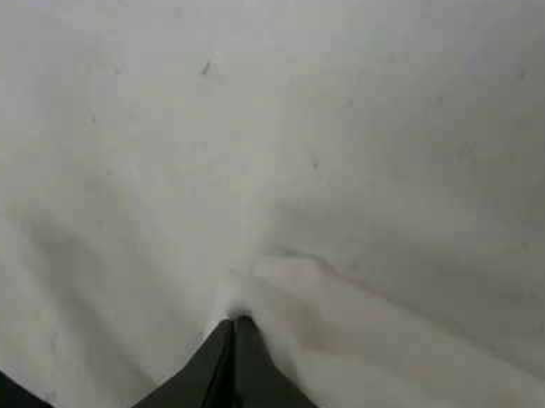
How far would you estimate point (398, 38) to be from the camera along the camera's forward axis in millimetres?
134

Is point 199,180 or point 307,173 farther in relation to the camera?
point 199,180

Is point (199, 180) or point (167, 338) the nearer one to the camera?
point (199, 180)

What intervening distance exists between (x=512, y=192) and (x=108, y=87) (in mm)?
166

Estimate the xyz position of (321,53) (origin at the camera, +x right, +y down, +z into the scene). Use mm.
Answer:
(13, -39, 150)

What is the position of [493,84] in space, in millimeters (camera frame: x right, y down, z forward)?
(46, -25, 119)

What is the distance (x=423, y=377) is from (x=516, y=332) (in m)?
0.028

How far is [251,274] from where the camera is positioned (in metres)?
0.180

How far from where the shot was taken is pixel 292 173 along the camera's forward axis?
16.3 cm

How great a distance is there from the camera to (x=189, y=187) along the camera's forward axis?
19.8 cm

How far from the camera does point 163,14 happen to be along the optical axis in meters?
0.196

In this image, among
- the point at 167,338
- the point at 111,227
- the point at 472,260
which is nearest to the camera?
the point at 472,260

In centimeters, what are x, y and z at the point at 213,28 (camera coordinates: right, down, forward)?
(-1.9, -5.5, 17.9)

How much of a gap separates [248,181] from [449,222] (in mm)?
68

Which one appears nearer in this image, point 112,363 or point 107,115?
point 107,115

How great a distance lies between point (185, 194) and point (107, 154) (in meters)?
0.056

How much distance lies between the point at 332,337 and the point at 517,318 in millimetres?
54

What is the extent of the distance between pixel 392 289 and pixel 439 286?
0.043 feet

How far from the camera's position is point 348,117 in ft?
0.480

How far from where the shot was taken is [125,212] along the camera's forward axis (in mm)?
232

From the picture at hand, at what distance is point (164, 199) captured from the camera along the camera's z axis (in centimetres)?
21.0

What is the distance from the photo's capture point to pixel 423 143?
5.19 inches

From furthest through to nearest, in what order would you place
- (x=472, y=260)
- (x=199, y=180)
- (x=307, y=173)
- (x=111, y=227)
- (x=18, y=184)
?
(x=18, y=184), (x=111, y=227), (x=199, y=180), (x=307, y=173), (x=472, y=260)
